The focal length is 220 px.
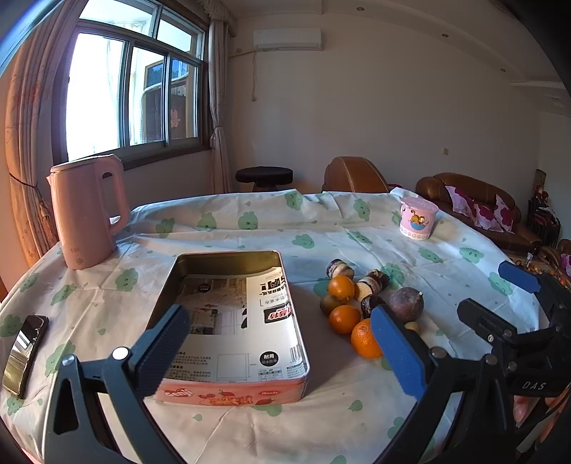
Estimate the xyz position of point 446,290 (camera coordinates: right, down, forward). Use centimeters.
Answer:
(28.3, 7.8, 28.5)

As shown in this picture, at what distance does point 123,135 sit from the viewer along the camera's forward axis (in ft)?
3.40

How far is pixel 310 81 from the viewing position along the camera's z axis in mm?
1961

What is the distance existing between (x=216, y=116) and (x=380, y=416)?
250.4cm

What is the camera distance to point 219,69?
1.69 meters

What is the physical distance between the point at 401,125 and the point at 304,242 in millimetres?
2533

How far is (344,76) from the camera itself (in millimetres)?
1866

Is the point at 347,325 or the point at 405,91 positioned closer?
the point at 347,325

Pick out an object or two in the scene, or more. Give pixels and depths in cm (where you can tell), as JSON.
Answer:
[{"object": "round purple fruit", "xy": [406, 304], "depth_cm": 22.0}, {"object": "pink kettle", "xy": [87, 210]}, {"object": "pink open tin", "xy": [228, 321], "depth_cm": 24.3}, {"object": "phone", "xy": [25, 353]}, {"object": "pink lidded cup", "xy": [418, 217], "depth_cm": 43.0}]

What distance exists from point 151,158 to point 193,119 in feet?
3.03

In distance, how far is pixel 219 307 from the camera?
26.4cm

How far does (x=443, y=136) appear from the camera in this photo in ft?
6.33

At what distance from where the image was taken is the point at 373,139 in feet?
7.09

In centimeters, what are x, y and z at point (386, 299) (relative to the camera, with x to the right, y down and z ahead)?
(15.3, 7.9, 27.9)

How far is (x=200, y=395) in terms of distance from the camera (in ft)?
0.45

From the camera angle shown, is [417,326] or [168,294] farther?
[168,294]

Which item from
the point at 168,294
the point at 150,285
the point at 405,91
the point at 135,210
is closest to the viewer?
the point at 168,294

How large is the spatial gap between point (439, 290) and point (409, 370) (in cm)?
31.4
